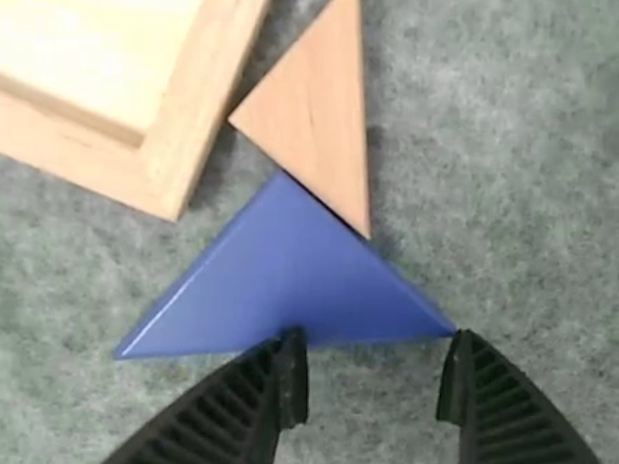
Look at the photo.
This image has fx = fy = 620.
<question>How far does pixel 226,233 lie from the point of view of this shot (millimeters)?</question>
<answer>113 mm</answer>
<question>Distance of pixel 269,368 from the lens (millimeters)?</question>
<answer>109 mm</answer>
<question>Please give distance of pixel 454,232 from pixel 557,98. Use millimeters.</question>
<answer>34 mm</answer>
<question>At what distance from the camera does pixel 557,98 appear (millimeters)?</question>
<answer>124 mm</answer>
<question>What is the distance between the camera and pixel 454,232 (millimeters)?</question>
<answer>126 mm</answer>
<question>At what distance from the camera does pixel 236,318 appear (millimeters)?</question>
<answer>115 mm</answer>
<question>Would you say pixel 334,355 lies more than 200 mm from where the camera is?</question>
<answer>Nope</answer>
